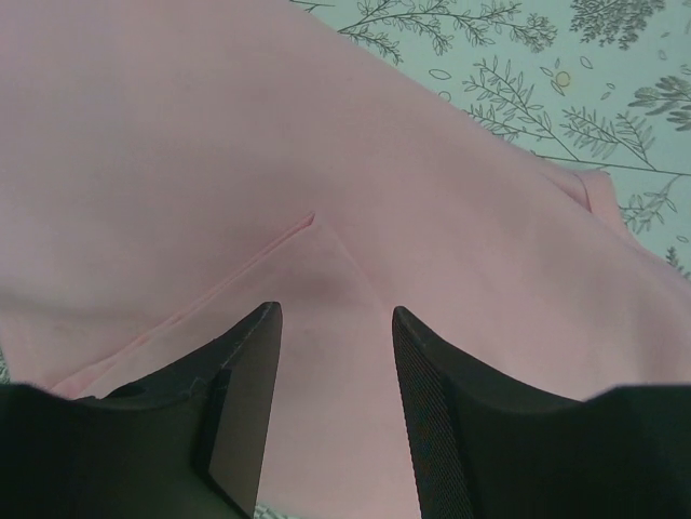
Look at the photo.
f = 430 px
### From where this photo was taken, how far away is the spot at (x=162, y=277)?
224 mm

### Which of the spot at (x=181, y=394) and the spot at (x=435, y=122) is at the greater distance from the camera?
the spot at (x=435, y=122)

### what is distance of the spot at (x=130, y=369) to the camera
231 mm

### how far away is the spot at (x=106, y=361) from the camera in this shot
230 mm

